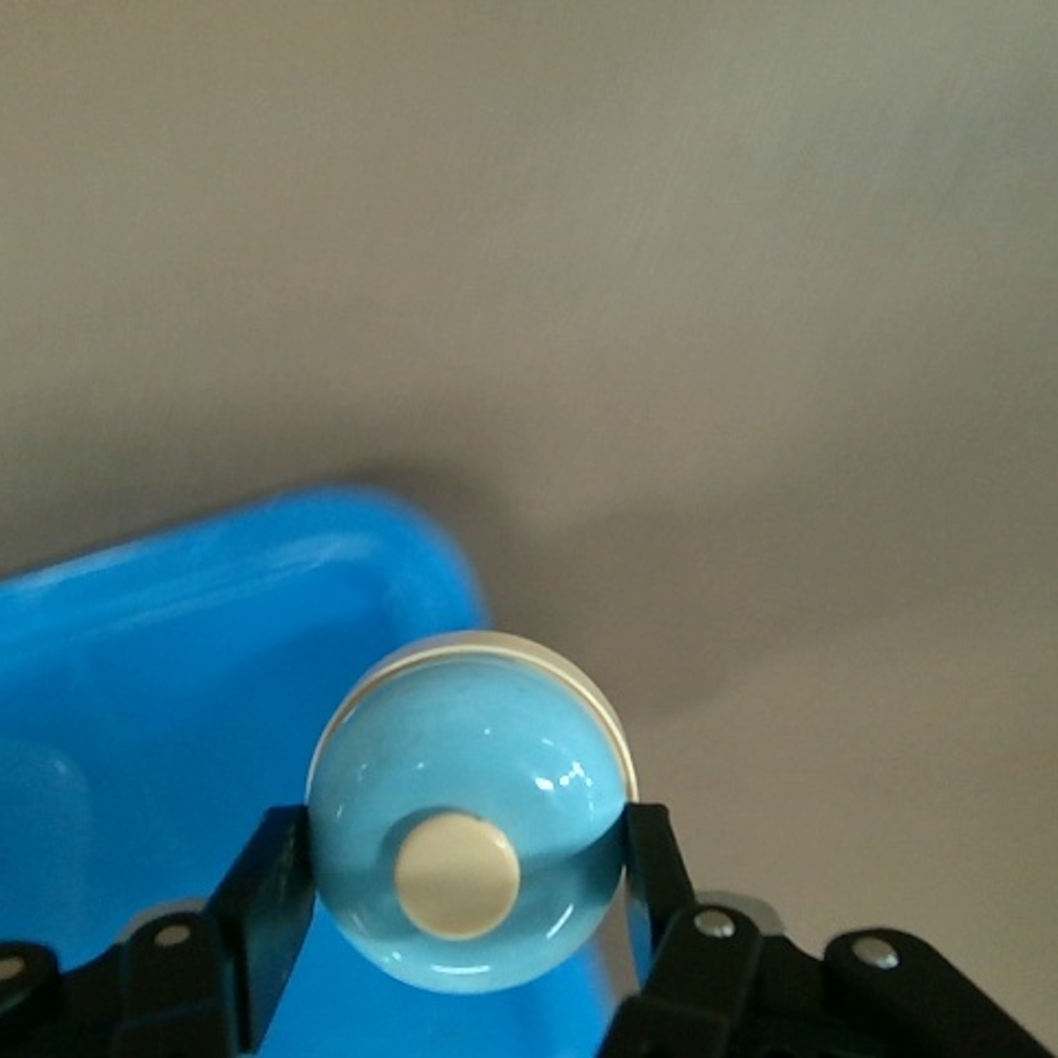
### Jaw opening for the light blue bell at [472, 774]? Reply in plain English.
Just about 0.053 meters.

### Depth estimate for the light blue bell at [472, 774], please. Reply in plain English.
About 0.135 meters from the camera.

